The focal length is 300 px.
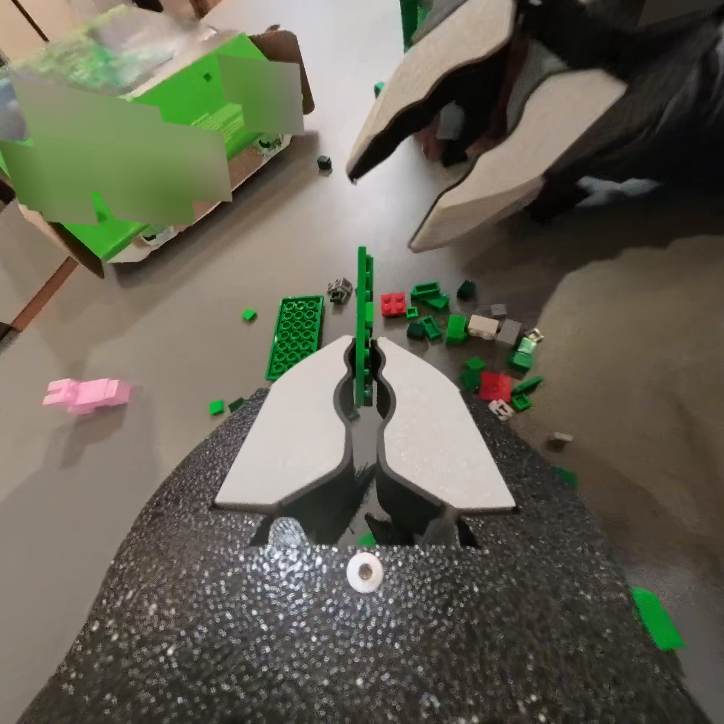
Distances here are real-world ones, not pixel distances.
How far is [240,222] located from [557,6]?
0.807ft

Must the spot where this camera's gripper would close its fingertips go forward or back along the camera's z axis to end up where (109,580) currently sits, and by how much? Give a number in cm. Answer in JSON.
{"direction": "back", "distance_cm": 9.2}

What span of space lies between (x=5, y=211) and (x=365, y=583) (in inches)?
21.86

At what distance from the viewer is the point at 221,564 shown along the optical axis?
0.165 feet

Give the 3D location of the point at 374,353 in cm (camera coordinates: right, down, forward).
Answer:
(0.5, -0.4, 12.1)

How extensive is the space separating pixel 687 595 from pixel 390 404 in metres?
0.15

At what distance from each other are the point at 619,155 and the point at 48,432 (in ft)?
1.35

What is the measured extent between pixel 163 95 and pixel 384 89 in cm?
22.1

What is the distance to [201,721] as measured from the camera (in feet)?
0.12

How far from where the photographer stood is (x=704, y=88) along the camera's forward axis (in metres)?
0.15

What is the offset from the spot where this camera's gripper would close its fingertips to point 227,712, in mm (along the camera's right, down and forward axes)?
(-17, 52, -107)

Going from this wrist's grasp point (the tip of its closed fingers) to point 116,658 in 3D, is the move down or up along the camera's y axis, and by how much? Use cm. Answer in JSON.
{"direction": "down", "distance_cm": 4.9}

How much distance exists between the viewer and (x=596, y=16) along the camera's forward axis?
0.369ft

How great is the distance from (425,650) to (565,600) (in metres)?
0.03

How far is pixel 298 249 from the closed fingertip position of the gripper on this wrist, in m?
0.14

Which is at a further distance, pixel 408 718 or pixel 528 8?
pixel 528 8

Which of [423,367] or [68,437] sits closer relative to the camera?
[423,367]

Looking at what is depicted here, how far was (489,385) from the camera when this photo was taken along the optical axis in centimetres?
17.4

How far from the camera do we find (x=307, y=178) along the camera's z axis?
0.29 meters

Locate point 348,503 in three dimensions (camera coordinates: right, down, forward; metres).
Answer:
(-0.007, 0.076, 0.163)

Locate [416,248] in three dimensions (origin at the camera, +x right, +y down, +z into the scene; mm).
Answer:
(25, -51, 137)

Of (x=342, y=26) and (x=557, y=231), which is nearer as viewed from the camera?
(x=557, y=231)

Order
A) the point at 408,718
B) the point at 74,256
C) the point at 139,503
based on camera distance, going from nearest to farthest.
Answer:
the point at 408,718, the point at 139,503, the point at 74,256

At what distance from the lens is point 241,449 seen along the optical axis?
7.5 cm

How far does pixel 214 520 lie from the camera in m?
0.06

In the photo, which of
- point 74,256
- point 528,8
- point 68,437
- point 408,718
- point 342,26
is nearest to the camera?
point 408,718

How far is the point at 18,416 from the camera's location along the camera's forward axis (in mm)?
224
